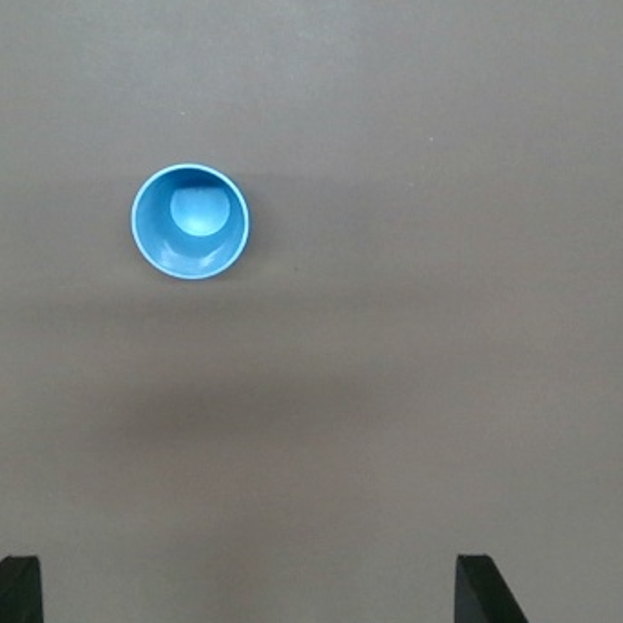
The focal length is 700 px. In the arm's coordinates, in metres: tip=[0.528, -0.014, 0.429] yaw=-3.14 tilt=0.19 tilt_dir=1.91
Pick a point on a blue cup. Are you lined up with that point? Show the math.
Blue cup: pixel (192, 221)
Where the gripper would land: (248, 242)
Error right in the picture ~ -0.044 m
Error up in the picture ~ 0.022 m
Picture right, in the arm's axes = (cos(yaw), sin(yaw)) = (cos(-3.14), sin(-3.14)) = (-1.000, -0.002)
Picture up, in the arm's axes = (-sin(yaw), cos(yaw)) = (0.002, -1.000)
Move = error right * picture right + error up * picture up = -0.044 * (-1.000, -0.002) + 0.022 * (0.002, -1.000) = (0.044, -0.022) m
New position = tip + move = (0.528, -0.014) + (0.044, -0.022) = (0.572, -0.036) m
Length of the move = sqrt(0.044**2 + (-0.022)**2) = 0.049 m
Lined up (within 0.02 m)? 0.049 >= 0.02, so no
